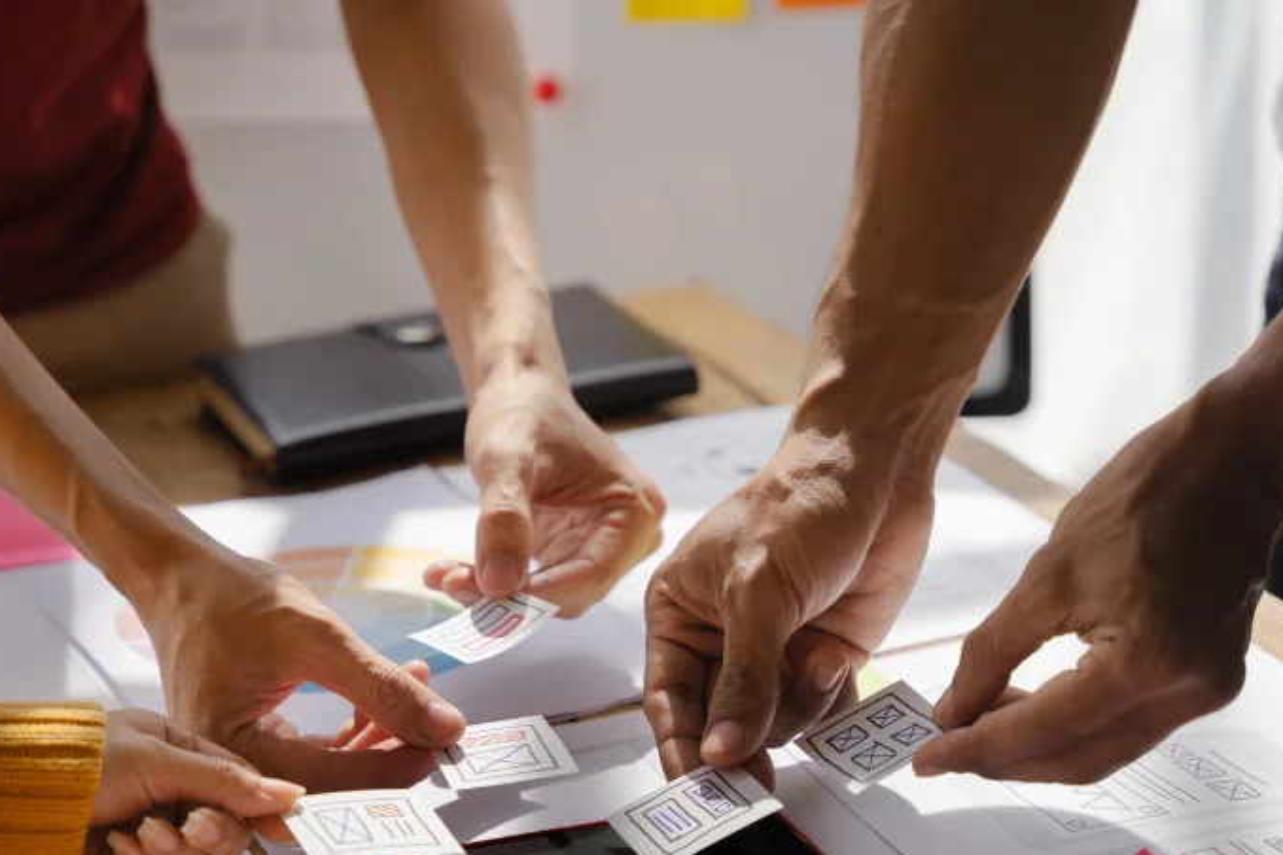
Q1. Range to the knitted sleeve cuff at (x=8, y=797)? A rough figure will do.
A1. about 656 millimetres

Q2. What's the distance to the paper card with sketch at (x=368, y=829) from the camera position? A rough figure will do.
A2. about 674 millimetres

Q3. Which is the closer of the two, pixel (x=409, y=725) or pixel (x=383, y=61)?
A3. pixel (x=409, y=725)

Q4. How far is pixel (x=263, y=615) from me, looking through this camera? A rough figure will do.
A4. about 736 millimetres

Q5. how far away is pixel (x=598, y=759) from the camera in this shot
A rough figure will do.
A5. about 747 millimetres

Q6. Checking: how far is pixel (x=409, y=725) from the paper card with sketch at (x=368, y=829)? A rough figure will do.
A6. about 57 millimetres

Q7. Judging from the image, how far is pixel (x=598, y=759) from the knitted sleeve cuff at (x=8, y=797)? A rough figure will do.
A7. about 178 millimetres

